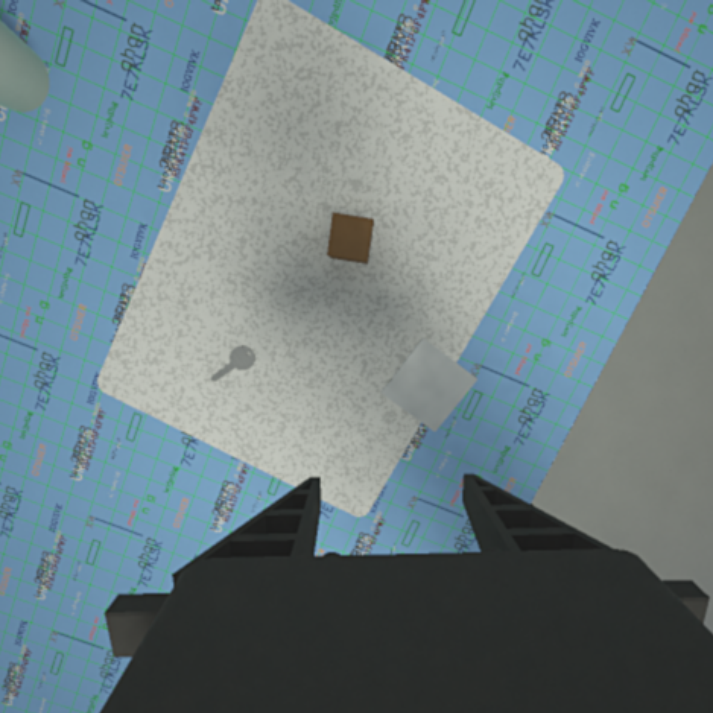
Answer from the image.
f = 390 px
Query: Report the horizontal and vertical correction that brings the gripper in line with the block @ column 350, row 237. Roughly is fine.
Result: left by 0.02 m, up by 0.10 m
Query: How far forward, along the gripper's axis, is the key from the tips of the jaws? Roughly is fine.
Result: 0.27 m
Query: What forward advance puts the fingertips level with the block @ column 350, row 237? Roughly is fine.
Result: 0.25 m
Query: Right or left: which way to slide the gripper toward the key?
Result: left
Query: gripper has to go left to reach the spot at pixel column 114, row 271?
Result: yes
